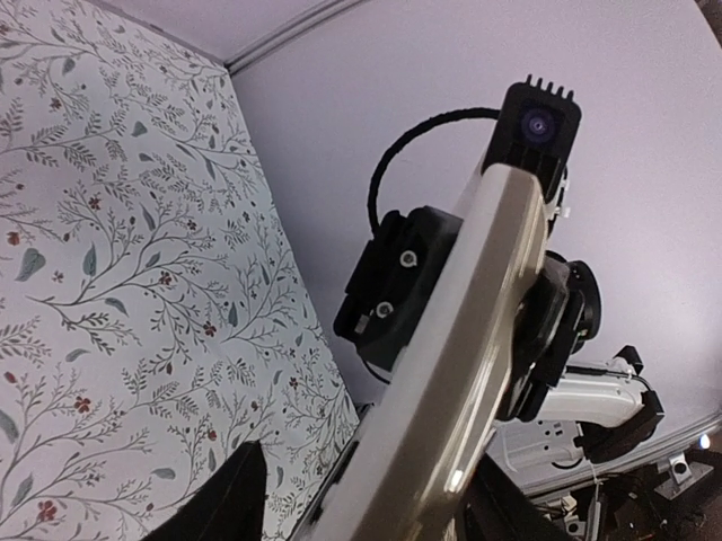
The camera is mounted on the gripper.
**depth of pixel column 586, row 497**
610 mm

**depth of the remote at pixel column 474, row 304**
67 mm

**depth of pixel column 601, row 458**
343 mm

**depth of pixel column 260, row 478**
89 mm

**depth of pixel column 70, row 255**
262 mm

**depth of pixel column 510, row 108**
148 mm

